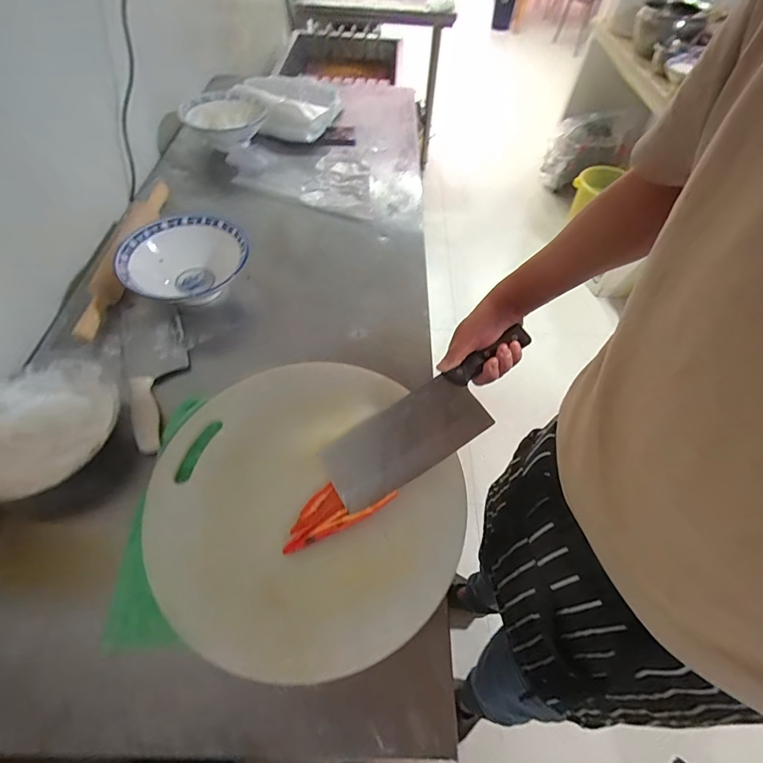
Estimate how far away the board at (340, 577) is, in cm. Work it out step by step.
Edges: (142, 524), (466, 524)
Real span: about 38.9 cm
Apparent span = 466 - 142 = 324 px
Focal length: about 400 px
Depth = focal length * real span / apparent span = 400 * 38.9 / 324 = 48.0 cm
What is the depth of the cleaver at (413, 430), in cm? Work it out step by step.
Edges: (325, 471), (529, 342)
Real span: about 30.3 cm
Apparent span = sqrt((529 - 325)^2 + (471 - 342)^2) = 241 px
Depth = focal length * real span / apparent span = 400 * 30.3 / 241 = 50.3 cm
